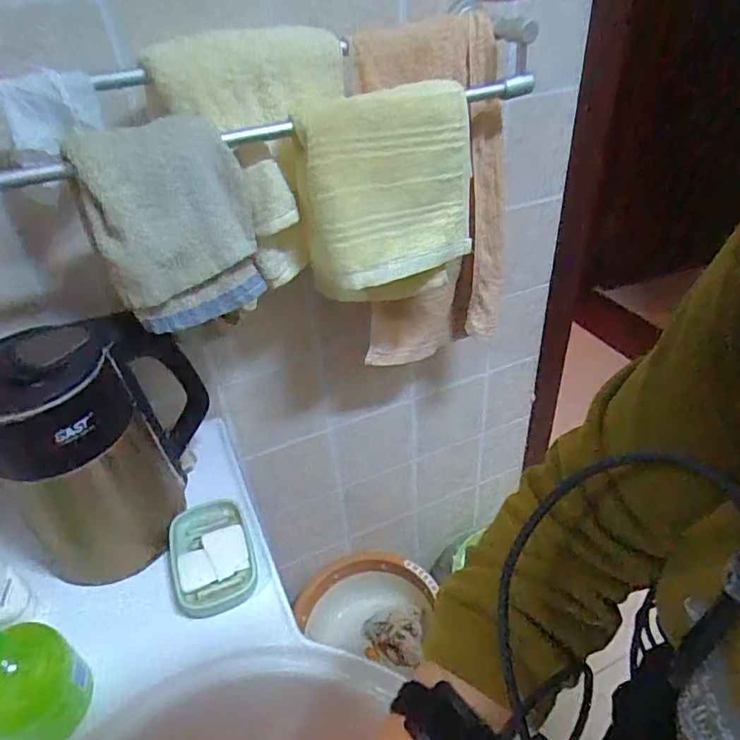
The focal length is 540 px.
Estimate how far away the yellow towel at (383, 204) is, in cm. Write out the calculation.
Opposite edges: (386, 88), (386, 300)
True size ≈ 22.0 cm
Size in pixels = 300 − 88 = 212 px
Depth = focal length × true size ÷ size in pixels = 540 × 22.0 ÷ 212 = 56.0 cm
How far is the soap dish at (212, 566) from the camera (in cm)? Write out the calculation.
Opposite edges: (213, 500), (212, 616)
True size ≈ 12.6 cm
Size in pixels = √((213 − 212)² + (616 − 500)²) = 116 px
Depth = focal length × true size ÷ size in pixels = 540 × 12.6 ÷ 116 = 58.7 cm
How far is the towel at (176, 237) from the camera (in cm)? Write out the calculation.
Opposite edges: (141, 125), (200, 325)
True size ≈ 18.9 cm
Size in pixels = √((200 − 141)² + (325 − 125)²) = 209 px
Depth = focal length × true size ÷ size in pixels = 540 × 18.9 ÷ 209 = 48.8 cm
